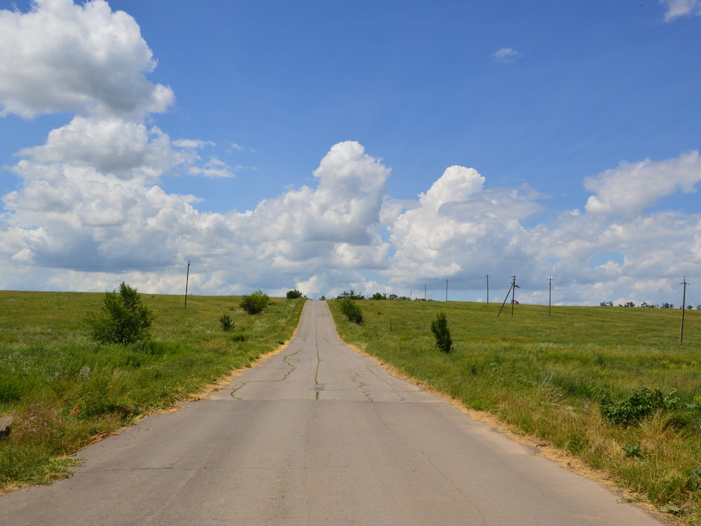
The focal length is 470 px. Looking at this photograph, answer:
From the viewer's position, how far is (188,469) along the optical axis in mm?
6400

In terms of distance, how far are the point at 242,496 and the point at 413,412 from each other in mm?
6828

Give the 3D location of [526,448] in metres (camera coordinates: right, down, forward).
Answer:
(3.12, 3.29, 8.44)

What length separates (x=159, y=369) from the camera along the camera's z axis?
15713mm

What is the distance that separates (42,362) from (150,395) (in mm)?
4401

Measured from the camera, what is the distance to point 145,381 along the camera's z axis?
515 inches

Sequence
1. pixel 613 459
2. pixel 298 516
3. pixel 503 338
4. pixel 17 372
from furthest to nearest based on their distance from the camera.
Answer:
pixel 503 338
pixel 17 372
pixel 613 459
pixel 298 516

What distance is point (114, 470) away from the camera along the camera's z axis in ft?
20.9

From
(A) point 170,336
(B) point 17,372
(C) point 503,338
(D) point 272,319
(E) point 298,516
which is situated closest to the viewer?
(E) point 298,516

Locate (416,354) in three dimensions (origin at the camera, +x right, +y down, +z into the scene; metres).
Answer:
(3.67, 5.13, 26.36)

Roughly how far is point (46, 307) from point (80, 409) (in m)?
69.1

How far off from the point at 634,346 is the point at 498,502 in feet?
175

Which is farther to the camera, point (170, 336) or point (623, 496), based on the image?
point (170, 336)

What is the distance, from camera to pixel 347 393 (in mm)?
14333

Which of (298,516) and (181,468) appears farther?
(181,468)

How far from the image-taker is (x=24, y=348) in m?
17.9

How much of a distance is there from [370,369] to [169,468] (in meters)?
16.1

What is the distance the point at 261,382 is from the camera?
16614mm

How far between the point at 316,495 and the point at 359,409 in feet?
20.6

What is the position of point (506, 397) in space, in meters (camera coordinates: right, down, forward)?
(4.05, 3.52, 12.39)

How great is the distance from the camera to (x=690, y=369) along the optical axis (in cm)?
2963

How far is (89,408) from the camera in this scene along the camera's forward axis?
9791mm

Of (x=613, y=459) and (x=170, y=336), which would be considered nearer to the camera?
(x=613, y=459)
